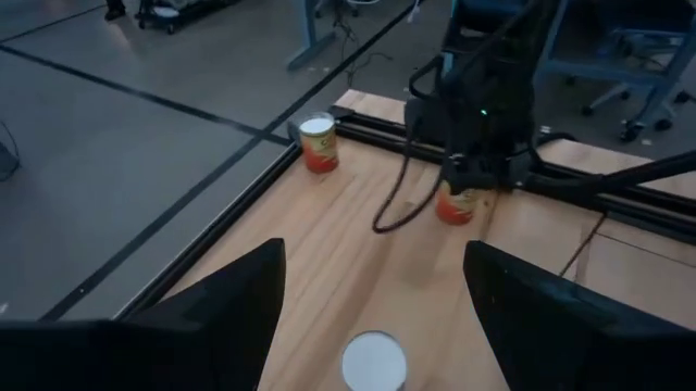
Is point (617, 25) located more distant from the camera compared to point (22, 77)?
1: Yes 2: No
2
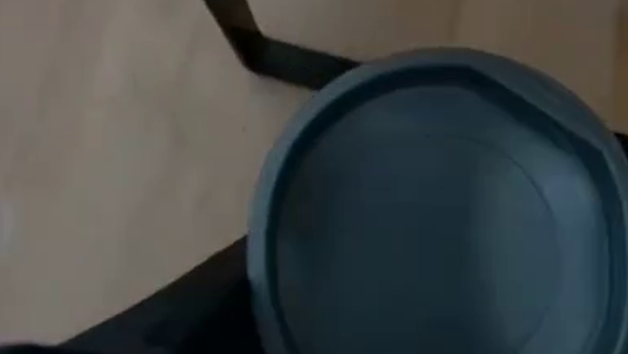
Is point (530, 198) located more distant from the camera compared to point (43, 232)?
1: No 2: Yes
1
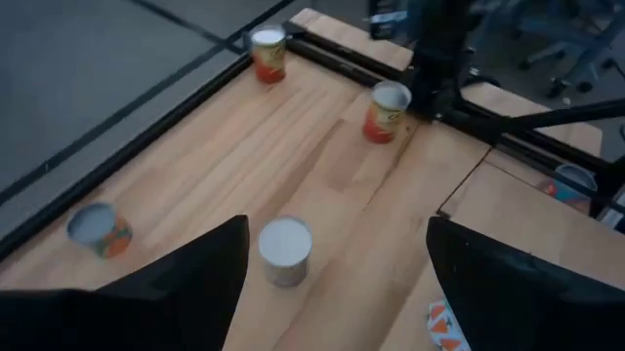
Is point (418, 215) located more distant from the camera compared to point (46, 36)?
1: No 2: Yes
1
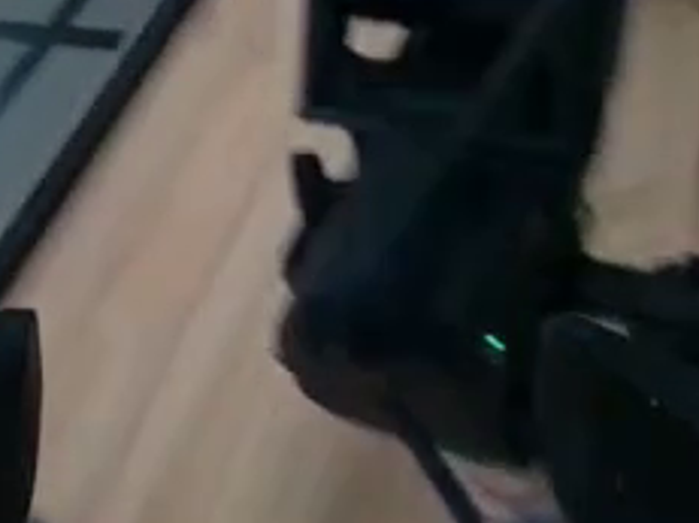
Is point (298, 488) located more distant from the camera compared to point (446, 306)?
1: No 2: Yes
2
